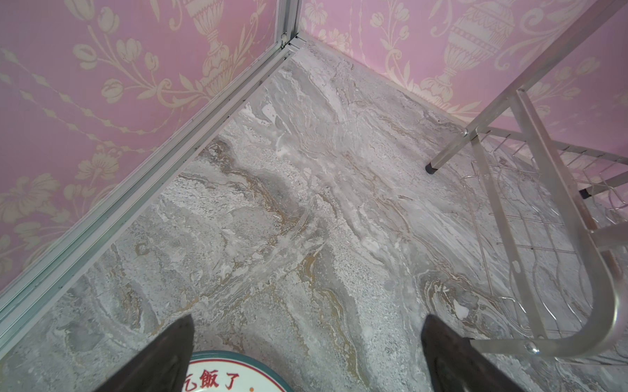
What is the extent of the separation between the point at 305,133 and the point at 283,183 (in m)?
0.089

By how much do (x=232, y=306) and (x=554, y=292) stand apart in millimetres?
431

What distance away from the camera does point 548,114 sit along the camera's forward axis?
1.372ft

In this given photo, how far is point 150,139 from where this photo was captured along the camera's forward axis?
0.323m

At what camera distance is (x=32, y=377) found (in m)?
0.186

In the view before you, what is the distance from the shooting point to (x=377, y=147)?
38.1 cm

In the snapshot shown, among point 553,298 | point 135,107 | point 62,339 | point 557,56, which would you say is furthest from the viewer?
point 553,298

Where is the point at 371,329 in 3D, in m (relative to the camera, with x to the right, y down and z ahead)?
(0.062, 0.137, 0.261)

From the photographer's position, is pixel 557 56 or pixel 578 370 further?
pixel 578 370

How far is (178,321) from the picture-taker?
84mm

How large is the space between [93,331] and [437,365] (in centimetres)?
27.6

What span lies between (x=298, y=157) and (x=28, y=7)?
0.263 metres

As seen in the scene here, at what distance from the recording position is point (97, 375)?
0.195 meters

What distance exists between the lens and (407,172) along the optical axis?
1.222 feet

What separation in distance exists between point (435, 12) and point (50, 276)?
606mm

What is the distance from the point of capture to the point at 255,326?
0.775 feet

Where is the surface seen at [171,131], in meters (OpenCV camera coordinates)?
(-0.218, -0.092, 0.354)

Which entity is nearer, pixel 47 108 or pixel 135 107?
pixel 47 108

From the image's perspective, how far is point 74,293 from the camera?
0.214 meters

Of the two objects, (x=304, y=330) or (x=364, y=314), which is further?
(x=364, y=314)

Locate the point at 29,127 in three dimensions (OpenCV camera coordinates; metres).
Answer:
(-0.244, -0.055, 0.194)

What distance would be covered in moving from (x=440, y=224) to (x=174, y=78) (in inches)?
16.31

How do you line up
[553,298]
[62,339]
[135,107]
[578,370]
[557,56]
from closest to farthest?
[62,339] < [557,56] < [135,107] < [578,370] < [553,298]
